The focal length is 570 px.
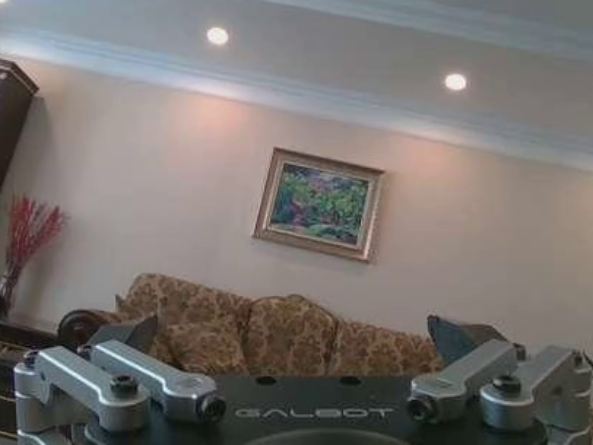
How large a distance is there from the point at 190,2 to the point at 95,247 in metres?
1.67

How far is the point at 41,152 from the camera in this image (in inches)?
150.10

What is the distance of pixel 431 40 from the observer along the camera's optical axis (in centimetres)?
307.4

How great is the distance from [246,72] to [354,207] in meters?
1.20

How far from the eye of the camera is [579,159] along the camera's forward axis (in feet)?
12.79

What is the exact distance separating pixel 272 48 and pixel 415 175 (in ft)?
4.15

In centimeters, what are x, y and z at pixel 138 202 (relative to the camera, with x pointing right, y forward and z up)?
(-105.8, 375.7, 13.8)

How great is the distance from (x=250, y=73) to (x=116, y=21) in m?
0.95

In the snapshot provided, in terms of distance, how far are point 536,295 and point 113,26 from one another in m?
3.25

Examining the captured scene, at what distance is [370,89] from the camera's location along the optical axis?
3823 millimetres

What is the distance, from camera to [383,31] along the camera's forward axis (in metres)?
3.08

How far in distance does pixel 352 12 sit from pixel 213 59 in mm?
1221

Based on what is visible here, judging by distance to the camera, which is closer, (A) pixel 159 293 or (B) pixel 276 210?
(A) pixel 159 293

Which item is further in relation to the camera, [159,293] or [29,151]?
[29,151]

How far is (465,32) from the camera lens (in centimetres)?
297.1

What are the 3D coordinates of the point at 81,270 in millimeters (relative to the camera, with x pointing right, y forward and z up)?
(-1398, 3647, -312)

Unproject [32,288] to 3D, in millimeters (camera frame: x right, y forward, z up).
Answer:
(-1704, 3613, -425)

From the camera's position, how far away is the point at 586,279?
12.240 ft

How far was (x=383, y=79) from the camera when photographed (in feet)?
11.95

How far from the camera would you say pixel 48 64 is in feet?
12.97
